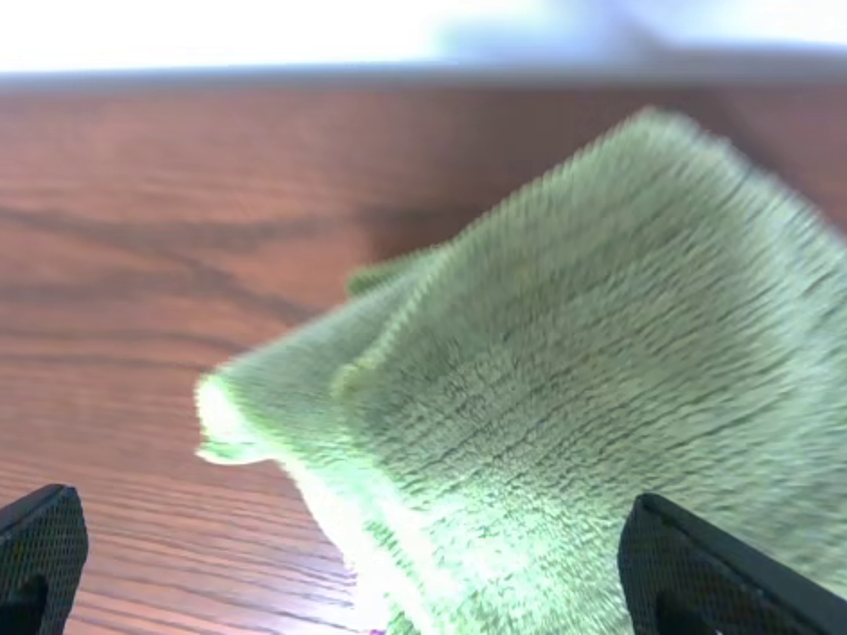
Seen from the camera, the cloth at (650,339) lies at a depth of 14 cm.
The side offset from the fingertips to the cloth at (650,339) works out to 7 cm right.
